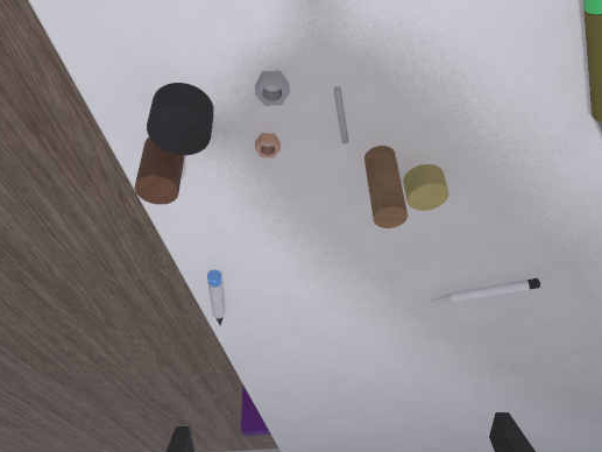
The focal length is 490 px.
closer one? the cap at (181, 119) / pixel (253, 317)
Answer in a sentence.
The cap at (181, 119) sits closer.
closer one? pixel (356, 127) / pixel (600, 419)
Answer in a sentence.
Pixel (356, 127) sits closer.
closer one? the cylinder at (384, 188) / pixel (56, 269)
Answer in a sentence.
The cylinder at (384, 188) sits closer.
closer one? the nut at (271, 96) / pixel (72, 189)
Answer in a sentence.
The nut at (271, 96) sits closer.
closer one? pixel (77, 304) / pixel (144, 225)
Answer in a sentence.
Pixel (144, 225) sits closer.
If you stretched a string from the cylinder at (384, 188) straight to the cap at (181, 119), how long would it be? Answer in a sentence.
They're about 14 centimetres apart.
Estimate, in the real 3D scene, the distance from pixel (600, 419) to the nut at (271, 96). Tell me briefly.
99 centimetres or so.
